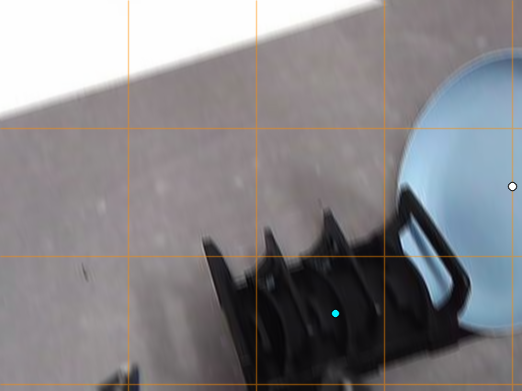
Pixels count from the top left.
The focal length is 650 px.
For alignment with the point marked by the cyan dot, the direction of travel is right.
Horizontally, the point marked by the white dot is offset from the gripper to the right.
